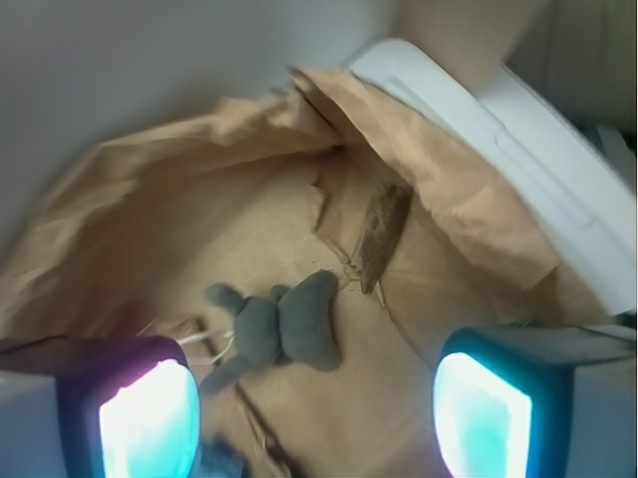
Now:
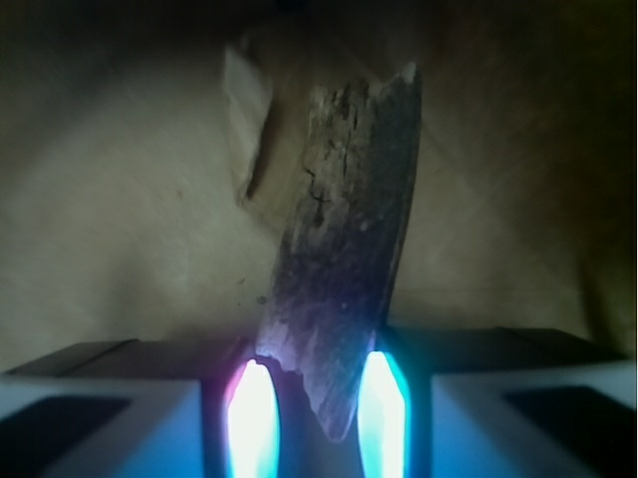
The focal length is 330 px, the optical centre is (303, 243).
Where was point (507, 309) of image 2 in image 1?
[433, 283]
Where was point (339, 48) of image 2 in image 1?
[358, 165]
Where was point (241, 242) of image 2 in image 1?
[314, 246]
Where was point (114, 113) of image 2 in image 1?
[268, 195]
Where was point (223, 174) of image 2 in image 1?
[308, 219]
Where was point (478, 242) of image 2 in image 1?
[420, 251]
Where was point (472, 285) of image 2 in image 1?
[415, 270]
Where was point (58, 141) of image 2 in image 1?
[248, 206]
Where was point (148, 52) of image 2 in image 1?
[280, 170]
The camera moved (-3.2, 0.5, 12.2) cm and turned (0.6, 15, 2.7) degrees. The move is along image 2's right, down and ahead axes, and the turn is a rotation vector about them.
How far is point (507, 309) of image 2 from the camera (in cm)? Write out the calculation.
In image 1: (433, 283)
Lens distortion: too large to triangulate
Depth by eye ≈ 9.1 cm
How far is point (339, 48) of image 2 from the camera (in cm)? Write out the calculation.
In image 1: (358, 165)
Lens distortion: small
With the camera's turn undone = (358, 165) rotated by (-0.6, -15, -2.7) degrees = (267, 169)
Disparity in y = 169 - 48 = 121 px
Pixels from centre = 169 - 243 = -74 px
Depth = (focal length · move down - pixels from centre · move ahead) / disparity = (330 · 0.5 - (-74) · 12.2) / 121 = (165 - (-902.8)) / 121 = 1067.8 / 121 = 8.8 cm
